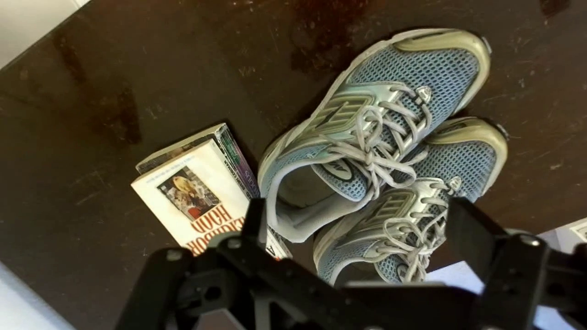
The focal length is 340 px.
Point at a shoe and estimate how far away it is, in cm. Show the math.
Pixel: (414, 78)
Opposite edges: (275, 230), (469, 33)
Apparent size = √((469 − 275)² + (230 − 33)²) = 276 px
True size ≈ 24.1 cm
Distance from the camera = focal length × true size ÷ apparent size = 340 × 24.1 ÷ 276 = 29.7 cm
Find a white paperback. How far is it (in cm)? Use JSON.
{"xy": [188, 190], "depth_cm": 36.9}
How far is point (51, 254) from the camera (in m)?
0.50
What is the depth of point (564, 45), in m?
0.33
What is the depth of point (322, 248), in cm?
40.0
